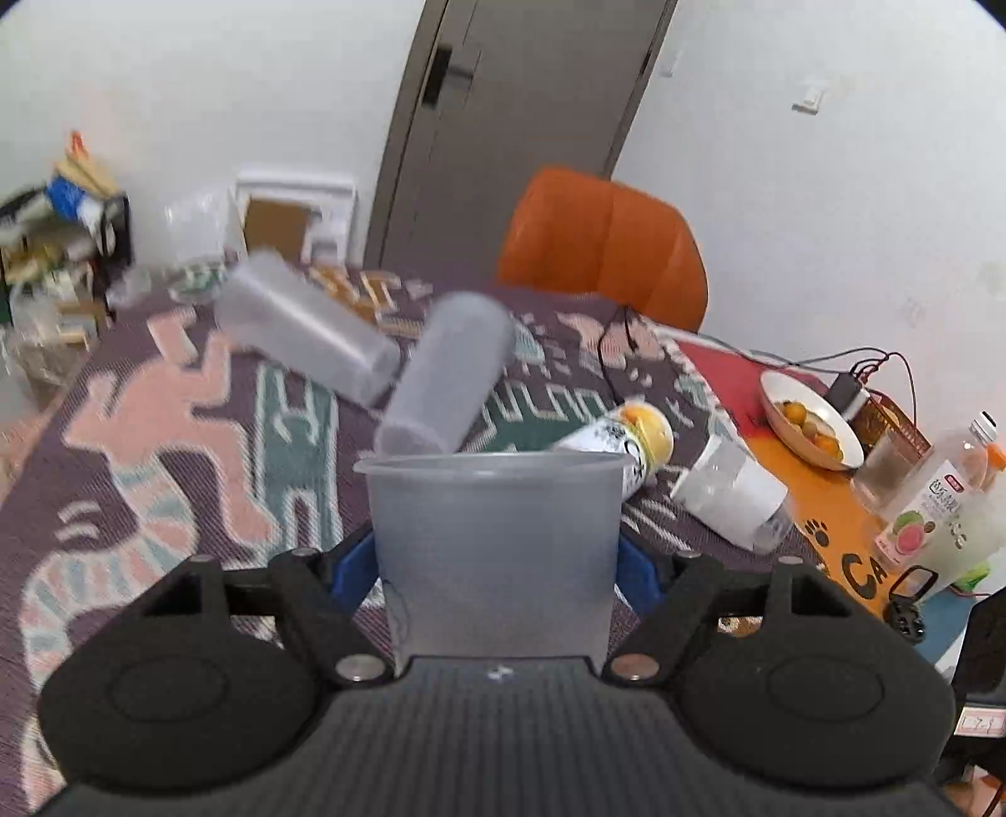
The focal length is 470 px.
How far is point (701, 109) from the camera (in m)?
1.13
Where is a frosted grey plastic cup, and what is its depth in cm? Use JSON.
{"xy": [497, 551], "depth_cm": 10.5}
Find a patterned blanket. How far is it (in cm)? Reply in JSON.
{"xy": [183, 444], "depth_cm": 26.6}
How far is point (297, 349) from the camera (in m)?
0.33
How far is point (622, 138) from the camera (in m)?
1.52
